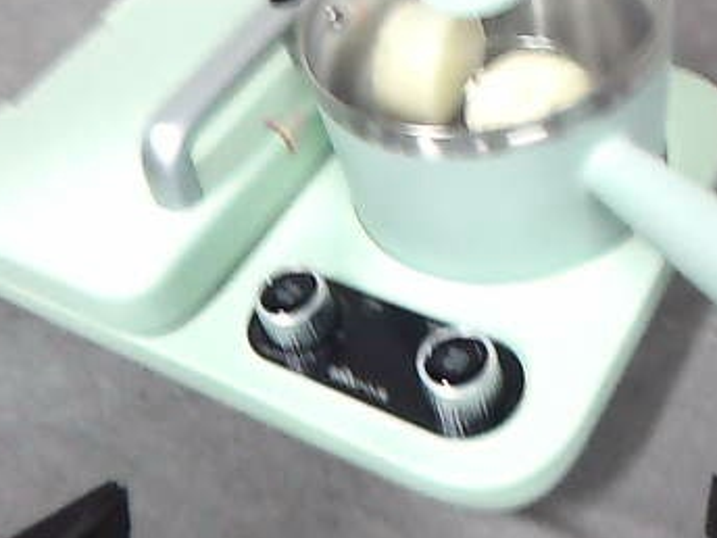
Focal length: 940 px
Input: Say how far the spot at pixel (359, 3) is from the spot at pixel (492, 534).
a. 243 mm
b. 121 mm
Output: a. 243 mm
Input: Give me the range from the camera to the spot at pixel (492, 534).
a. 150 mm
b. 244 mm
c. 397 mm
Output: c. 397 mm
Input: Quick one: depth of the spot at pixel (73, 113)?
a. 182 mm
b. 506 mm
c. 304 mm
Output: b. 506 mm
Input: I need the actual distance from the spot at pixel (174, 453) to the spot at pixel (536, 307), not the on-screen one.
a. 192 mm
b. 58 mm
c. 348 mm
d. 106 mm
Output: a. 192 mm
